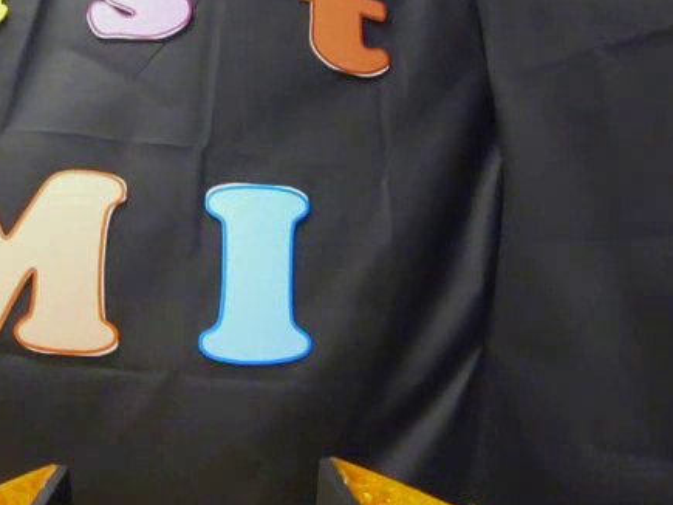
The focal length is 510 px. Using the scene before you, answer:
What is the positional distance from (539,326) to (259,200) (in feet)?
1.823

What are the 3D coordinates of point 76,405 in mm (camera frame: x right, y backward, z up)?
(-360, -606, -256)

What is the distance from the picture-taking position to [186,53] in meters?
0.756

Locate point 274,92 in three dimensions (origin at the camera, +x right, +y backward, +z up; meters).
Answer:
(-0.095, -0.805, 0.311)

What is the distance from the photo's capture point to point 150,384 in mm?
655

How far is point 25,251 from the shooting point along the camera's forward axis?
1.969 feet

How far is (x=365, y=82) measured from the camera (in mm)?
886

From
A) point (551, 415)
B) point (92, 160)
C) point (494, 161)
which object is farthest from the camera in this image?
point (494, 161)

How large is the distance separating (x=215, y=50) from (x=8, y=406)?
74.4 centimetres

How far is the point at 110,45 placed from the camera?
2.315ft

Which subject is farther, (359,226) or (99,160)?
(359,226)

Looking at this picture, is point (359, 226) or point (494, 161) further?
point (494, 161)

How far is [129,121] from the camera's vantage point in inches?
27.53

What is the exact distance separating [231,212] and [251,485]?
1.613ft

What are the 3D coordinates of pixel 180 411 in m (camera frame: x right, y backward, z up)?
(-0.219, -0.667, -0.268)

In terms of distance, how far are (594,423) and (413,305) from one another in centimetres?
40.3

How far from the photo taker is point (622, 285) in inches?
28.30

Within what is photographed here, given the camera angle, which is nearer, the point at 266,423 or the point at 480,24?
the point at 266,423

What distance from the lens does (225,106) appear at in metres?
0.768

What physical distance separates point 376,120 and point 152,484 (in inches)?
31.15

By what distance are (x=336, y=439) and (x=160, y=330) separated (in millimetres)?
354

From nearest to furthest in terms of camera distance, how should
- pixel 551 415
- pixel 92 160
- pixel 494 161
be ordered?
1. pixel 92 160
2. pixel 551 415
3. pixel 494 161

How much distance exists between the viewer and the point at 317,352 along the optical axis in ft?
2.493
